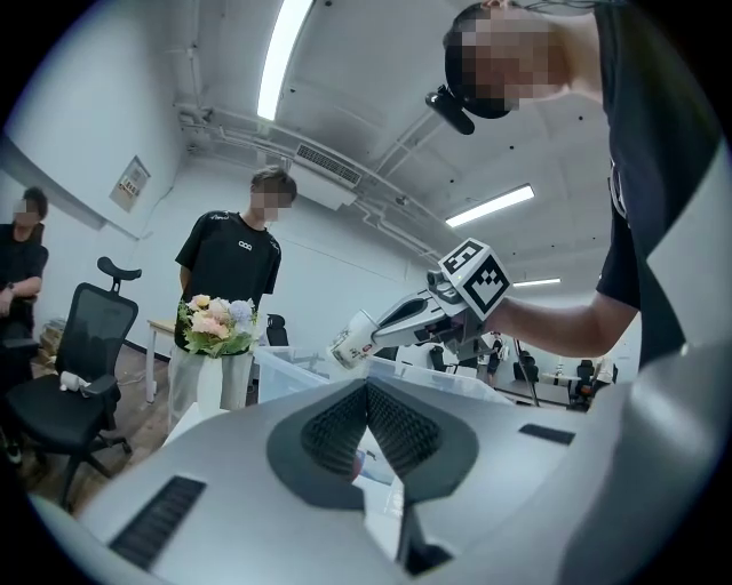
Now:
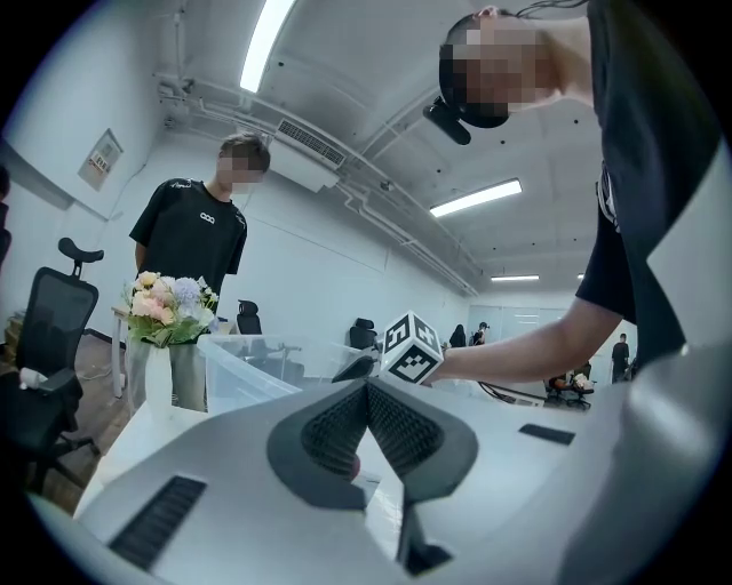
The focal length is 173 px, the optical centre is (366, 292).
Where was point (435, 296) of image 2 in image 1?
hidden
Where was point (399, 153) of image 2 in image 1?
[412, 168]
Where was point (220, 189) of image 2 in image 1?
[254, 218]
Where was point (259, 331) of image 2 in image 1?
[286, 343]
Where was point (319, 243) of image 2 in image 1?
[341, 259]
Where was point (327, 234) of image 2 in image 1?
[348, 250]
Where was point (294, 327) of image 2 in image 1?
[319, 339]
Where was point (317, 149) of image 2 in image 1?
[334, 170]
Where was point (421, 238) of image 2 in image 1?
[439, 248]
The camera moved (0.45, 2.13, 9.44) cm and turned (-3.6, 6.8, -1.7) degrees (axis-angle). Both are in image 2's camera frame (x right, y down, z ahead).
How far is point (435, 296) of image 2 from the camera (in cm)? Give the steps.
In image 1: hidden, so can't triangulate
Estimated depth ≈ 451.9 cm
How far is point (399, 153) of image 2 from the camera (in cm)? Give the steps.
In image 1: (412, 168)
Lens distortion: too large to triangulate
Estimated depth ≈ 223.2 cm
